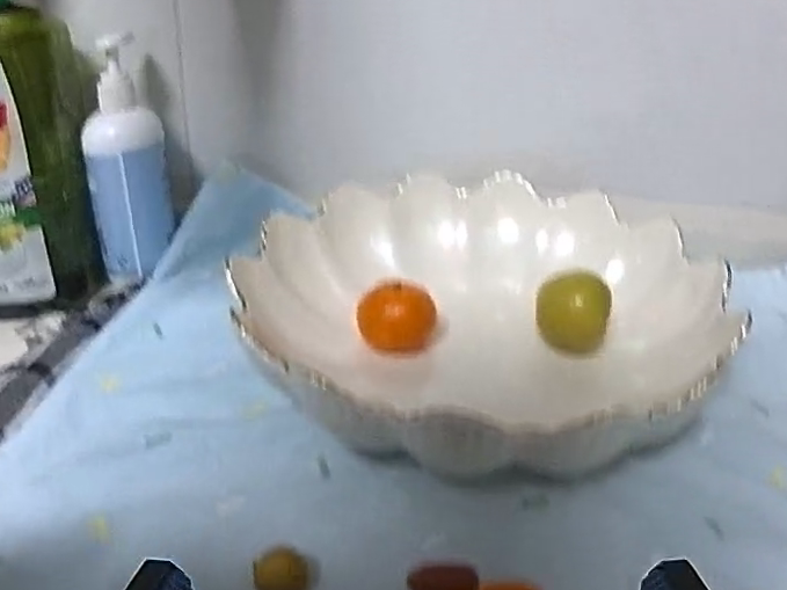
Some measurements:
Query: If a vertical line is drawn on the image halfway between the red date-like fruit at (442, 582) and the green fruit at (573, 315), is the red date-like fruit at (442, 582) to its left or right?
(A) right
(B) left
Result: (B)
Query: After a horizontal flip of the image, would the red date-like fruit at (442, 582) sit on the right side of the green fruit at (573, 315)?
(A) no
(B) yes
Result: (B)
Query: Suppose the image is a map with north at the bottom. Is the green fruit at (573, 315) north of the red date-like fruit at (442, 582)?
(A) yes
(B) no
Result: (B)
